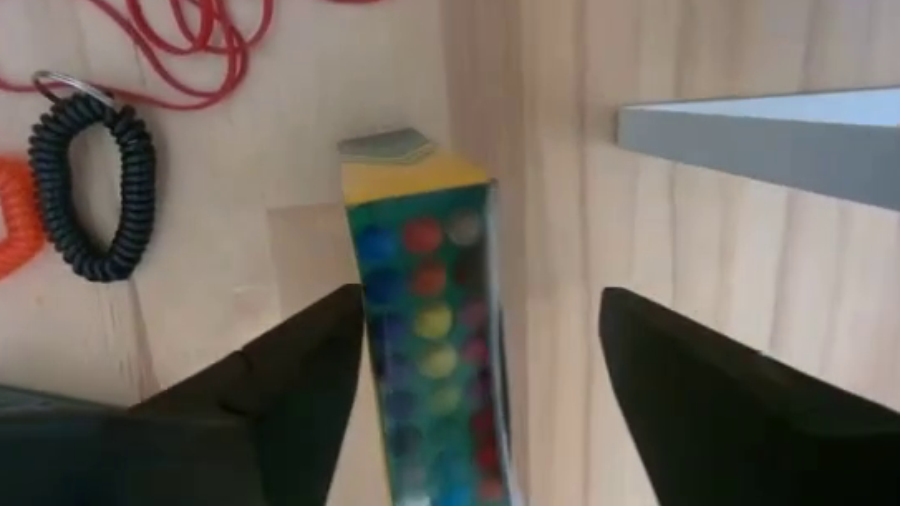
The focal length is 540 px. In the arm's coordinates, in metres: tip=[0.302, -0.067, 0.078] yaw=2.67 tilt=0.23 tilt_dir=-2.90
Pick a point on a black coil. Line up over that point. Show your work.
Black coil: at (78, 111)
Spot straight below the gripper: (493, 306)
Gap right in the image ≈ -0.105 m
Gap up in the image ≈ 0.038 m
Image right, in the arm's axes = (cos(yaw), sin(yaw)) = (cos(2.67), sin(2.67)) = (-0.891, 0.454)
Image up, in the arm's axes = (-sin(yaw), cos(yaw)) = (-0.454, -0.891)
Move = gap right · image right + gap up · image up = -0.105 · (-0.891, 0.454) + 0.038 · (-0.454, -0.891) = (0.076, -0.082) m
Goal = tip + move = (0.302, -0.067) + (0.076, -0.082) = (0.378, -0.149) m
Length of the move = √(0.076² + (-0.082)²) = 0.112 m
Lined up before the move (within 0.02 m)? 0.112 ≥ 0.02, so no
